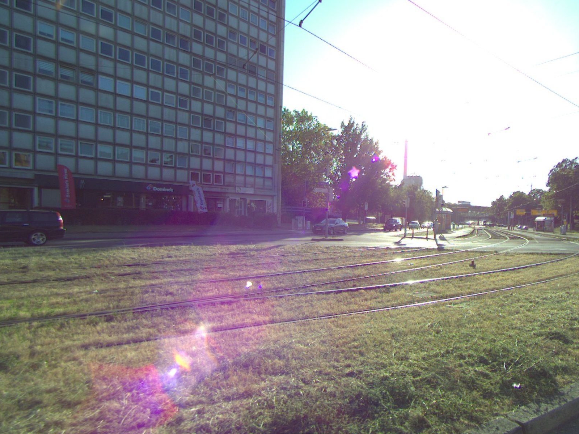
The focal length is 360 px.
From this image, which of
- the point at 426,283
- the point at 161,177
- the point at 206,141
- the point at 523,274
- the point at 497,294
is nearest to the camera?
the point at 497,294

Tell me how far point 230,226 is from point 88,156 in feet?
46.4

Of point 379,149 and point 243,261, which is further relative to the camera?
point 379,149

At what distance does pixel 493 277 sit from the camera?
8876 millimetres

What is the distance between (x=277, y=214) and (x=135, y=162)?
14385mm

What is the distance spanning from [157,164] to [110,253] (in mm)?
27624

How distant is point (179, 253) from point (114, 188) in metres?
26.6

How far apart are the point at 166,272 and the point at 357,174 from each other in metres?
50.9

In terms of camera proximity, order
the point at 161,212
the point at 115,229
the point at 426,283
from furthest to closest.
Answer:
the point at 161,212 > the point at 115,229 > the point at 426,283

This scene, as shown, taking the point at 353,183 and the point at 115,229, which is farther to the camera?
the point at 353,183

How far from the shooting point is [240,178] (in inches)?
1708

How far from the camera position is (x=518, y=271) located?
9.78 meters

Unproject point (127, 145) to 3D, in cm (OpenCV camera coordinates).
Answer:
(-1517, -642, 3473)

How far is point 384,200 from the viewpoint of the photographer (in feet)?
187

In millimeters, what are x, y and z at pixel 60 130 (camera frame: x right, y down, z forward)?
(-19038, -6913, 31120)

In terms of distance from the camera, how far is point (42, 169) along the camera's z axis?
30.4 m

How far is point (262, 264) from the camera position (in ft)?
32.6

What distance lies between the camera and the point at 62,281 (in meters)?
7.06

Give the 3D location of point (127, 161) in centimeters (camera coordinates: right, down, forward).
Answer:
(-1522, -503, 3471)

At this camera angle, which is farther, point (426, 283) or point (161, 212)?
point (161, 212)

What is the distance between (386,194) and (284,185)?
54.8 feet

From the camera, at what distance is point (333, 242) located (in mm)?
17908

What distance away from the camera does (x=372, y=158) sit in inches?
2338
